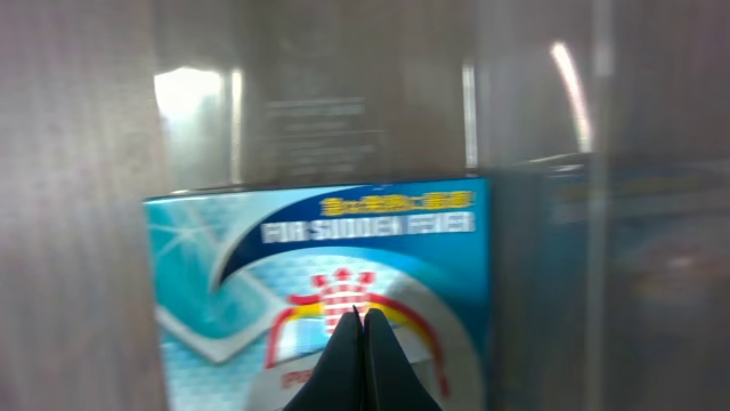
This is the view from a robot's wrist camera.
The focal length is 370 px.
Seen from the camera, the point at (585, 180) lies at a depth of 14 centimeters.
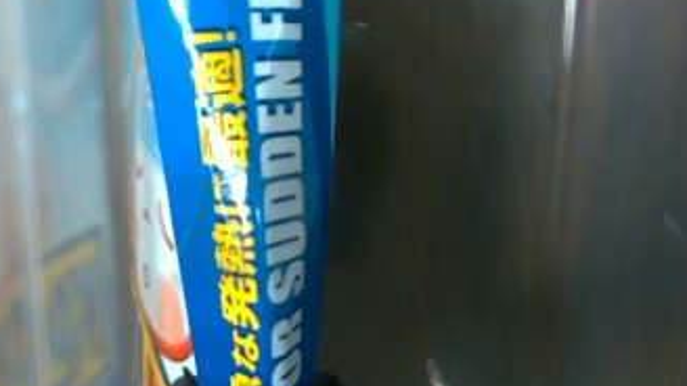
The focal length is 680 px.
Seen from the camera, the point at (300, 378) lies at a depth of 7 centimeters.
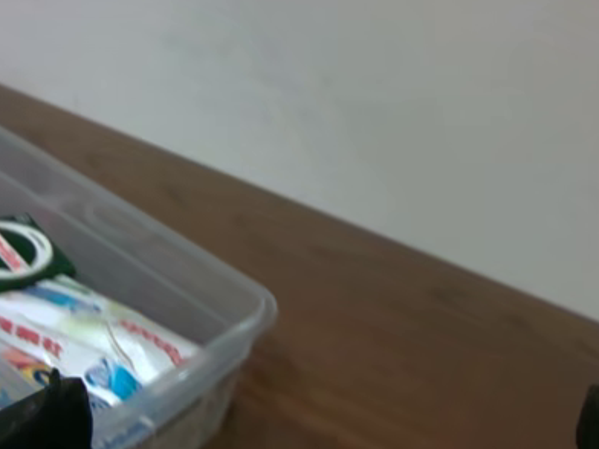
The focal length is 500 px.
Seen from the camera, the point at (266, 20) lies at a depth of 61 centimeters.
